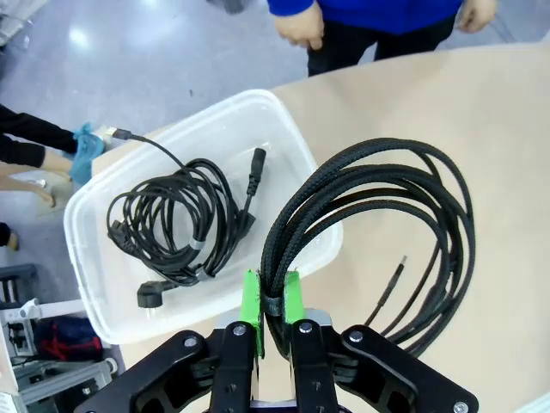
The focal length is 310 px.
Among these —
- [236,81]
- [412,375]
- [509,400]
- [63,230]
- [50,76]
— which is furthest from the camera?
[50,76]

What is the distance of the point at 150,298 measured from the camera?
0.395m

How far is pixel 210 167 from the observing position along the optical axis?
1.292 feet

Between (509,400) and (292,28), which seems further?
(292,28)

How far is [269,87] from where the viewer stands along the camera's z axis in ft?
4.658

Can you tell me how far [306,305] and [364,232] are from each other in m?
0.124

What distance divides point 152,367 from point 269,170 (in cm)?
35.5

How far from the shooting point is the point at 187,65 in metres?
1.542

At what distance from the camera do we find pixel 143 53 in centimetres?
163.6

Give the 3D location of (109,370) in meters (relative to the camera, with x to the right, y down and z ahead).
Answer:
(-0.869, 0.834, 1.334)

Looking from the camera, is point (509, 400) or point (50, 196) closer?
point (509, 400)

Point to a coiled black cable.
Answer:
[378, 233]

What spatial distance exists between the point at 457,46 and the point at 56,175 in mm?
2490

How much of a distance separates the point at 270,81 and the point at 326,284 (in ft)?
4.136

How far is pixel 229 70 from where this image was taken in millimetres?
1481

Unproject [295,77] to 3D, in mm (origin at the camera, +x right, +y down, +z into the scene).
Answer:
(101, -650, 1401)

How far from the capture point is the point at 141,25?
168.5 centimetres

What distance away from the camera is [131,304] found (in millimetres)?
452
